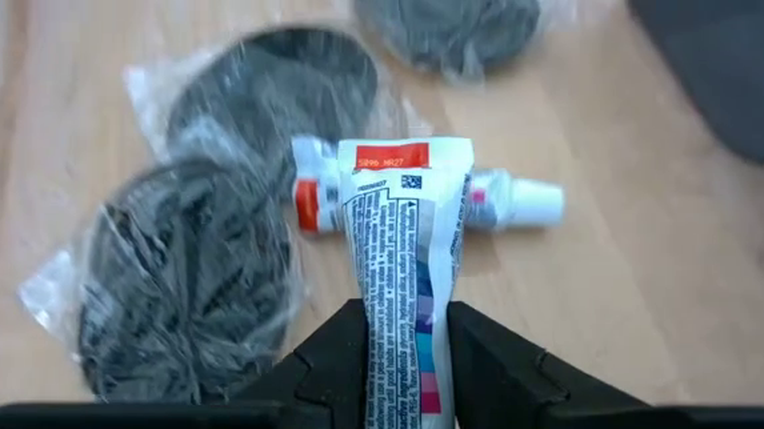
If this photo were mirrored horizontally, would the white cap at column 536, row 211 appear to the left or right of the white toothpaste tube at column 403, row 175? Left.
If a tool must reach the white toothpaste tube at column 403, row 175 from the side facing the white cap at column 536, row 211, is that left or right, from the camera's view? Right.
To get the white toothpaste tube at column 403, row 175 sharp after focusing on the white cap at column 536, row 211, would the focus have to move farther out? No.
